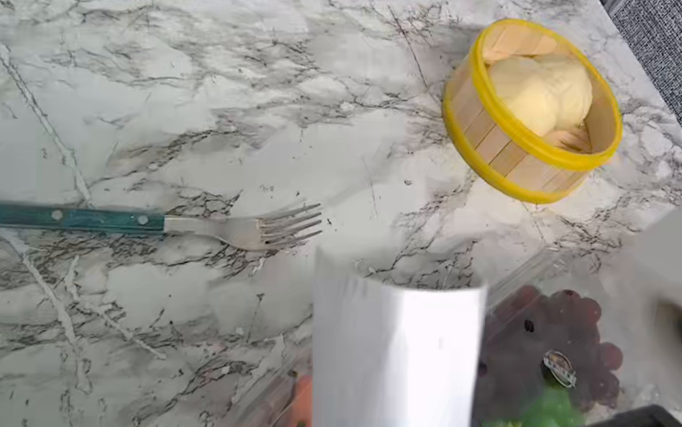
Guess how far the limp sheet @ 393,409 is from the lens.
6.5 centimetres
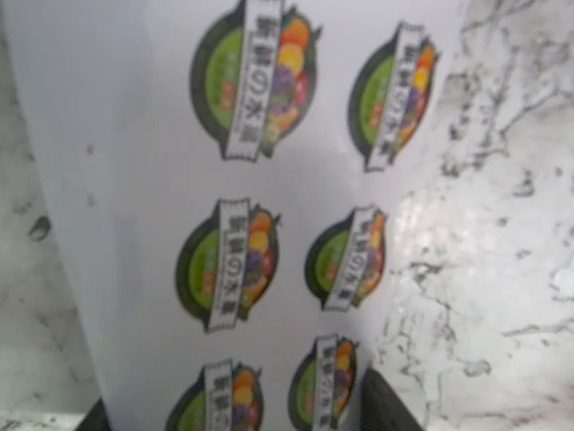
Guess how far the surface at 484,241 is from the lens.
7.5 centimetres
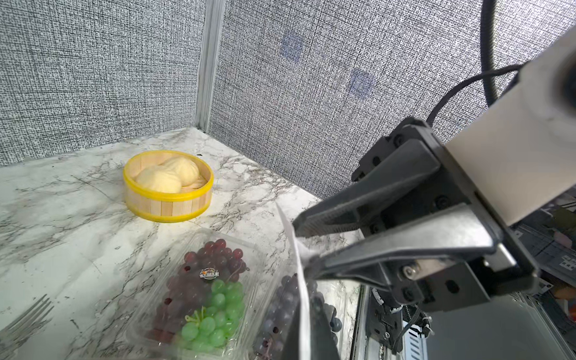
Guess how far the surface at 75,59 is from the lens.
47.9 centimetres
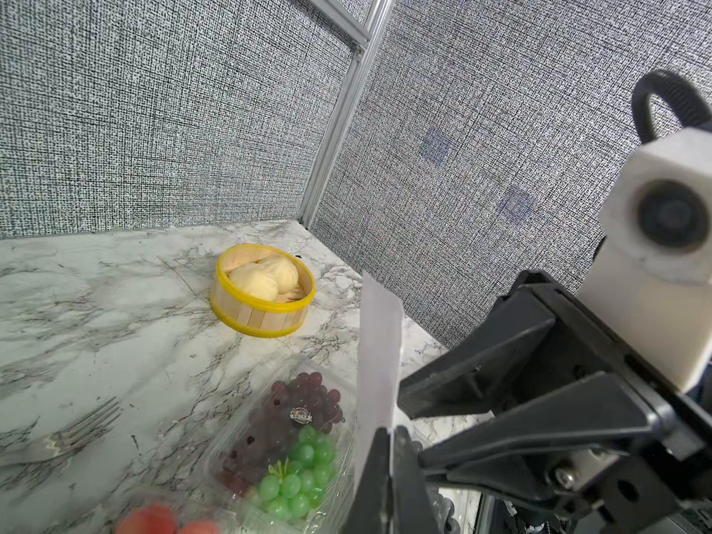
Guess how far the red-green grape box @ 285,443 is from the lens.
30.5 centimetres
